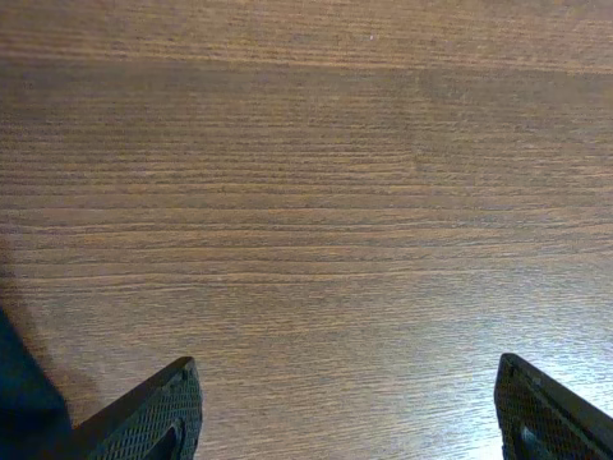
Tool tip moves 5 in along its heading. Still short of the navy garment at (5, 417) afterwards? No.
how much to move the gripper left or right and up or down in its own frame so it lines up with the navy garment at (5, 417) 0.142 m to the left, 0.072 m down.
